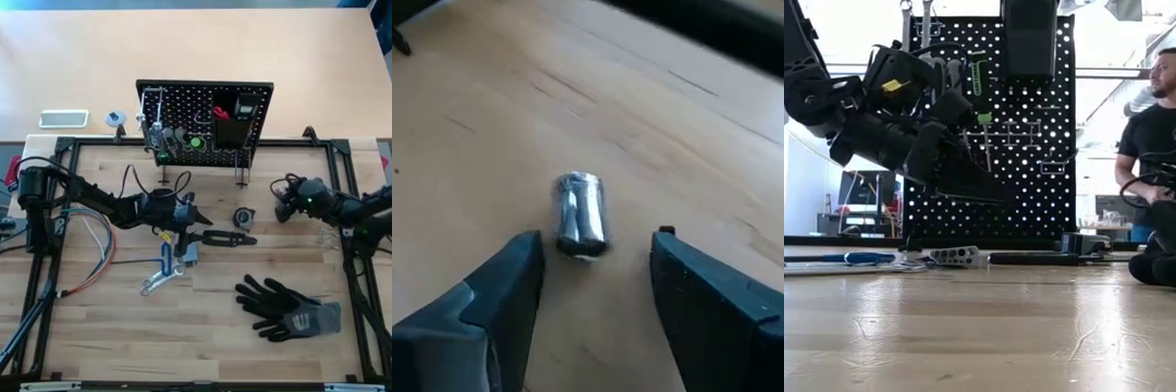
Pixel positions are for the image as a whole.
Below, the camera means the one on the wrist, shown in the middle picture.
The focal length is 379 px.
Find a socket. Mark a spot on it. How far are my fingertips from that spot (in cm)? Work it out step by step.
Where the fingertips would meet: pixel (596, 247), depth ≈ 10.9 cm
Socket: pixel (578, 215), depth ≈ 10.5 cm
Forward = object depth - fingertip depth = 10.5 - 10.9 = -0.4 cm
Right of the fingertips ≈ -0.5 cm
Down from the fingertips ≈ -0.9 cm
Straight-line distance = sqrt(forward^2 + right^2 + down^2) = sqrt((-0.4)^2 + (-0.5)^2 + (-0.9)^2) = 1.1 cm
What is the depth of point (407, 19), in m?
0.159
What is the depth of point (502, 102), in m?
0.140
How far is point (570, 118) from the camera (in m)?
0.138
